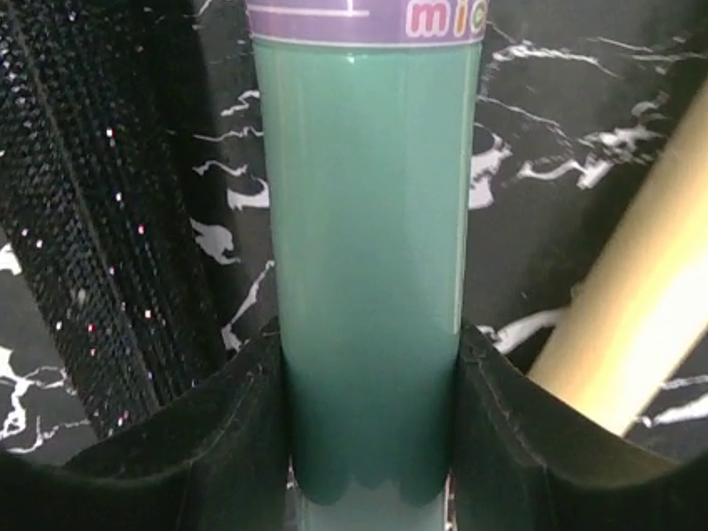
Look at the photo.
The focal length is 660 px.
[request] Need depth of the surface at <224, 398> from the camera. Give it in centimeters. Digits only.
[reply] 9.7
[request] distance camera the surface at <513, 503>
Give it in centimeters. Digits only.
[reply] 7.9
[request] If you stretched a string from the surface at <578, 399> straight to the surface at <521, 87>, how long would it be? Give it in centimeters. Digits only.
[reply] 9.1
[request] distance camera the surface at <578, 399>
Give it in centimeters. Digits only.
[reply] 18.9
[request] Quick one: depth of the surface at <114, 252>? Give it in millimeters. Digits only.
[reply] 145
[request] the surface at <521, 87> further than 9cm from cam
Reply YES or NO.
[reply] YES
